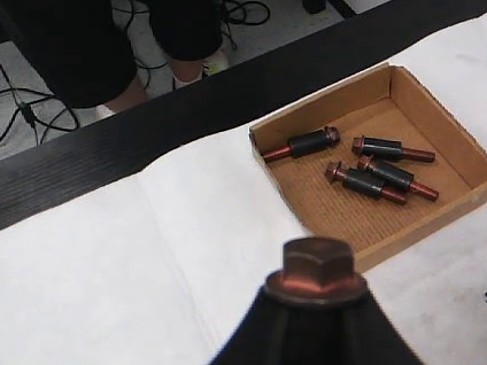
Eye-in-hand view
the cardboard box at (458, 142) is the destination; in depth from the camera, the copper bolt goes farther
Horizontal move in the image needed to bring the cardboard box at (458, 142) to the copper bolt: left.
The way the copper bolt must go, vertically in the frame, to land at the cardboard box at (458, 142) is up.
